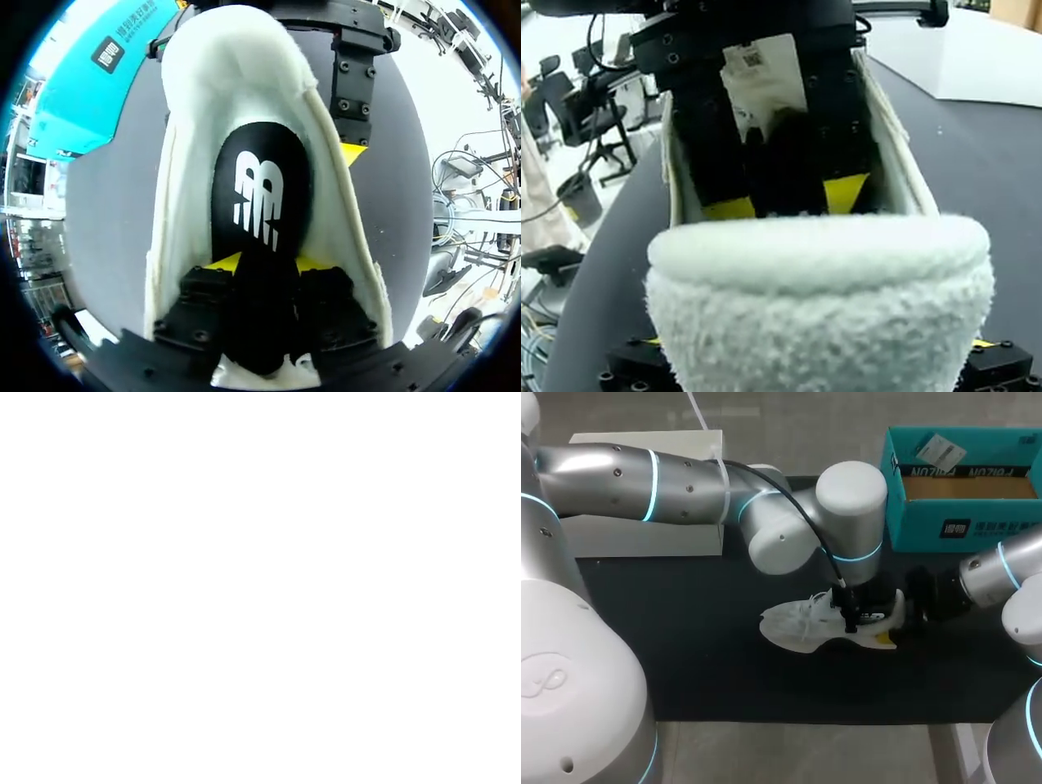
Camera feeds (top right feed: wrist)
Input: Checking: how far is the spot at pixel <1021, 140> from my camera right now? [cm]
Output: 26.5 centimetres
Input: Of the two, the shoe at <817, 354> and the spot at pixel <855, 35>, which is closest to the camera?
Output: the shoe at <817, 354>
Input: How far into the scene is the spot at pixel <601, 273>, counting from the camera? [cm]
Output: 18.3 centimetres
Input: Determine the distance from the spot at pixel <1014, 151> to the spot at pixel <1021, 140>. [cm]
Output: 4.5 centimetres
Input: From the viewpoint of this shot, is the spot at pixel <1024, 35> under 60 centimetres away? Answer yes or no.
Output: yes
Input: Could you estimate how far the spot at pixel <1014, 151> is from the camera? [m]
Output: 0.244 metres
